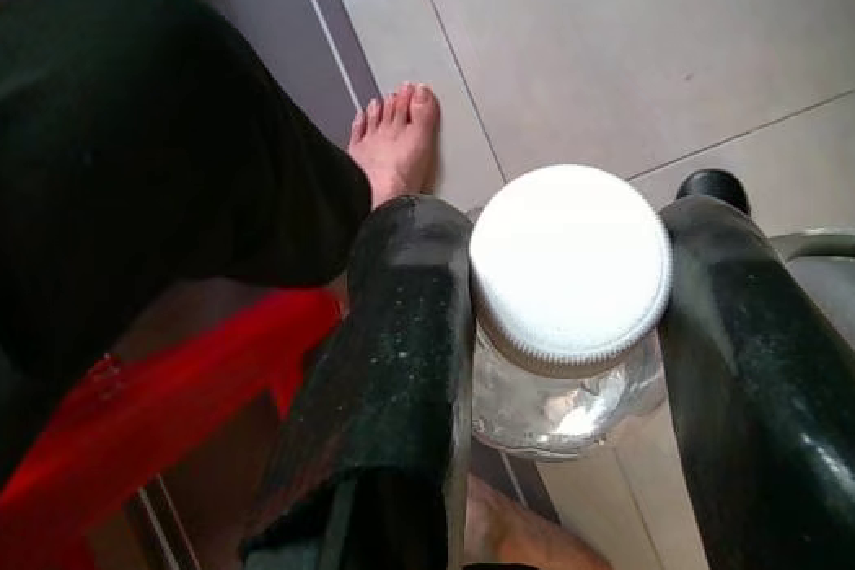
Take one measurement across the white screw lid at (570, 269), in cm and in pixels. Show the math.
Actual size ≈ 2.8 cm
Endpoints: (570, 166), (570, 377)
Apparent size = 377 - 166 = 211 px
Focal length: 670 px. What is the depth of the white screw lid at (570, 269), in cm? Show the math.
Depth = focal length × actual size / apparent size = 670 × 2.8 / 211 = 8.9 cm
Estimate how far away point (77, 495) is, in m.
0.420
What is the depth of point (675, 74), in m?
0.648
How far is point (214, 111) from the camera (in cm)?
27.2
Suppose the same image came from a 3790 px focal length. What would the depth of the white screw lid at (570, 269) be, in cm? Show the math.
Depth = focal length × actual size / apparent size = 3790 × 2.8 / 211 = 50.3 cm
